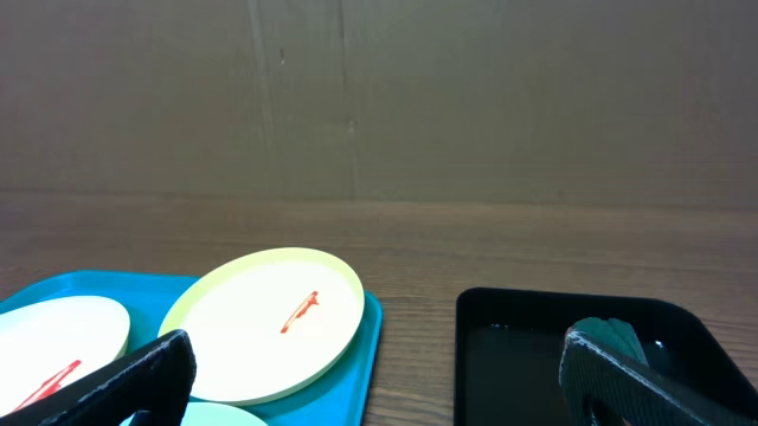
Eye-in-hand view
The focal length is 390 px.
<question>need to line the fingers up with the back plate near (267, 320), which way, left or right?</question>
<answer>left</answer>
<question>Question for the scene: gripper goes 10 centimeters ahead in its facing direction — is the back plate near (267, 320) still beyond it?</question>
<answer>Yes.</answer>
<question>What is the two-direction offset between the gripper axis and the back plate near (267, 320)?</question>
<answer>Left by 10.6 centimeters / down by 17.8 centimeters.</answer>
